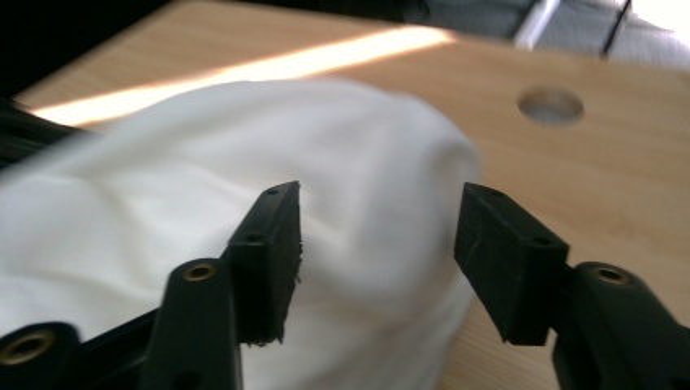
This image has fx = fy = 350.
Input: Tell me whether the surface at (x=627, y=221) is closer to the camera than the surface at (x=375, y=23).
a: No
b: Yes
Output: b
Input: Tell me whether the surface at (x=635, y=108) is closer to the camera than the surface at (x=479, y=309).
a: Yes
b: No
Output: b
Input: Tell me whether the surface at (x=379, y=31) is closer to the camera than the surface at (x=497, y=156).
a: Yes
b: No
Output: b
